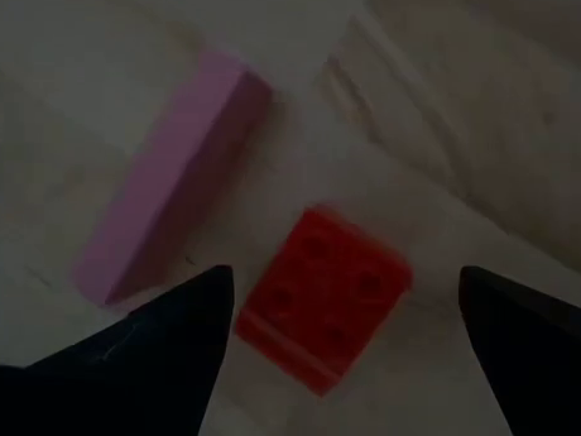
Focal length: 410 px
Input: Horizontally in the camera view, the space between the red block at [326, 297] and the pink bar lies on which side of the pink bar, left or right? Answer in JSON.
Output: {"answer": "right"}
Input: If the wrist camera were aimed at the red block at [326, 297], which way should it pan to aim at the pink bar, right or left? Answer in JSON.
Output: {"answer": "left"}
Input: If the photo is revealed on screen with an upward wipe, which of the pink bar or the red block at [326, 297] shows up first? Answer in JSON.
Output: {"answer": "the red block"}
